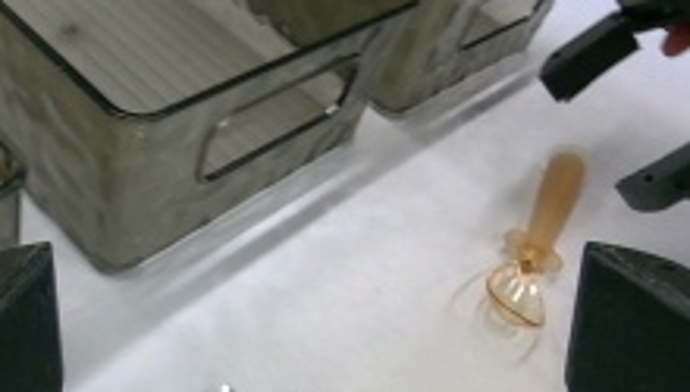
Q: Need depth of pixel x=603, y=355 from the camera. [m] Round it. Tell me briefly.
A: Measured from the camera, pixel x=603, y=355 is 0.09m away.
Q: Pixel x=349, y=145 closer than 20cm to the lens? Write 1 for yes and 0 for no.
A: 0
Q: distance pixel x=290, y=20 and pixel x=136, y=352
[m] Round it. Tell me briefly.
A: A straight line from pixel x=290, y=20 to pixel x=136, y=352 would be 0.18m long.
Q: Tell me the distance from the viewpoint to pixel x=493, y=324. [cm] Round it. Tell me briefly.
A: From the lens, pixel x=493, y=324 is about 28cm away.
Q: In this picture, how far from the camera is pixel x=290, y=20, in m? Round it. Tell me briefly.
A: The camera sees pixel x=290, y=20 at a depth of 0.33m.
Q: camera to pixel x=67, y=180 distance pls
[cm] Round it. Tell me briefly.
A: Pixel x=67, y=180 appears at a camera distance of 22cm.
